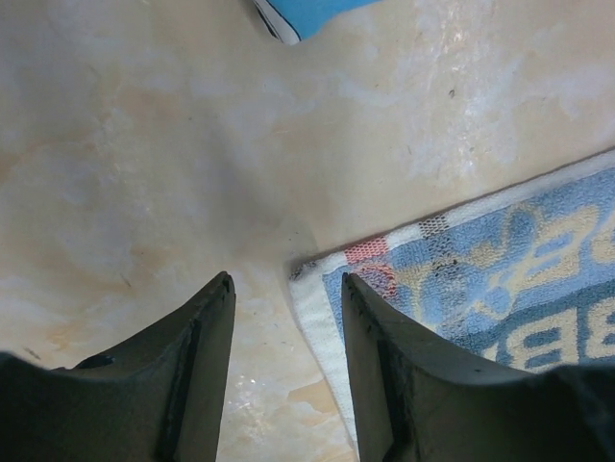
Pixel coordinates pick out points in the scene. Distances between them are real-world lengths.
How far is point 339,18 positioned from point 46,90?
0.09 m

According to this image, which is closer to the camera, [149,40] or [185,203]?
[149,40]

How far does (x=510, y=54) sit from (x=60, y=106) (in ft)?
0.47

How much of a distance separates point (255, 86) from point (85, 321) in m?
0.12

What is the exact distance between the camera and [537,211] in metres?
0.17

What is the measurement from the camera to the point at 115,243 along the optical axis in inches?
5.89

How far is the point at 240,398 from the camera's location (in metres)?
0.20

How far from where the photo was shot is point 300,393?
0.660ft

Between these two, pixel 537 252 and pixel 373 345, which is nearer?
pixel 373 345

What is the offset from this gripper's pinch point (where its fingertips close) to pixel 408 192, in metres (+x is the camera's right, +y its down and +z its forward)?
(0.045, -0.033, 0.008)

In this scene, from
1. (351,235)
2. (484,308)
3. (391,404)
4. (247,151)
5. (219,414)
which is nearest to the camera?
(391,404)

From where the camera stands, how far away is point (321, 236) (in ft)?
0.53

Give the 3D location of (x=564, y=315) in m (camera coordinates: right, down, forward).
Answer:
(0.120, 0.039, 0.199)

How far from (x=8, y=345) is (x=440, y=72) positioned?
19.6 cm

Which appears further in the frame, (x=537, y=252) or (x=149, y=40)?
(x=537, y=252)

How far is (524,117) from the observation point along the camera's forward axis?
14.8 cm

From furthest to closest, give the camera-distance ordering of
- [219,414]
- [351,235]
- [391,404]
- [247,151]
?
[351,235]
[247,151]
[219,414]
[391,404]

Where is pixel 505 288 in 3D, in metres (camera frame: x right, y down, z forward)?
(0.087, 0.025, 0.186)

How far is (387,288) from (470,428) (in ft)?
0.41

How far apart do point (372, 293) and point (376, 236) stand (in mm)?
42

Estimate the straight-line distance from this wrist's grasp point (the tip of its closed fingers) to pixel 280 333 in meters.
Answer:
0.04

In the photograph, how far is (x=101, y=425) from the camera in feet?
0.16

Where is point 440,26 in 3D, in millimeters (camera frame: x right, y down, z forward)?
(41, -63, 130)

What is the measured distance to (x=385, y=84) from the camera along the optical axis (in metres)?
0.14

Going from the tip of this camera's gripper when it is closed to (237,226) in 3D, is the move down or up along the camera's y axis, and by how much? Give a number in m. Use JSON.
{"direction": "up", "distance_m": 0.021}

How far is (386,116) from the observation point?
0.464 feet

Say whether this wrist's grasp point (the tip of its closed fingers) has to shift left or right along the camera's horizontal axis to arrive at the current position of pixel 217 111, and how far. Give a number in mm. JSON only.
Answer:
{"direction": "left", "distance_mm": 22}
